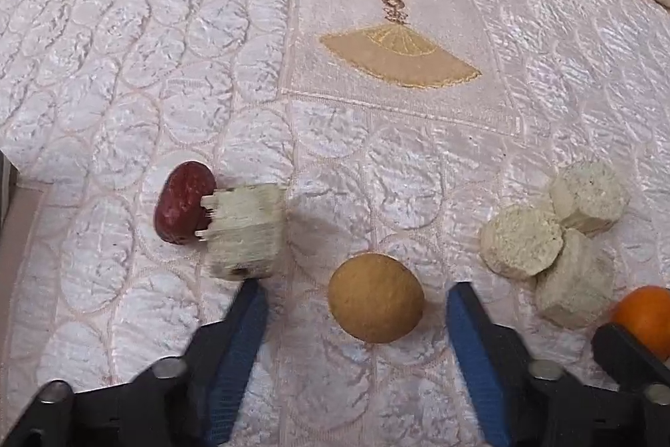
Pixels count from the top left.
The tan round fruit located at (373, 295) is approximately 28 millimetres in width.
For the tan round fruit located at (373, 295) versus the pink quilted bedspread located at (151, 15), the deeper object is the pink quilted bedspread.
Measured from the camera, the red date located at (181, 213) is 118 millimetres away.
